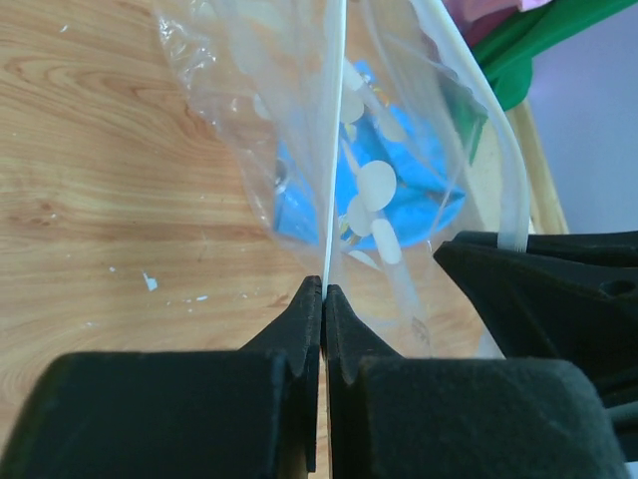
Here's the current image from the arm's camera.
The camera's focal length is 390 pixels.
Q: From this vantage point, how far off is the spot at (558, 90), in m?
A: 0.703 meters
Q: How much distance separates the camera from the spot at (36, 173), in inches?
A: 10.1 inches
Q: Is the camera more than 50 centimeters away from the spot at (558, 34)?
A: Nope
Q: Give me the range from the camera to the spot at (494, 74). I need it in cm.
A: 38.7 centimeters
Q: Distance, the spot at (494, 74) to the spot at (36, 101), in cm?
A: 39.4 centimeters
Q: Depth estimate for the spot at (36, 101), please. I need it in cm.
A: 26.1 centimeters
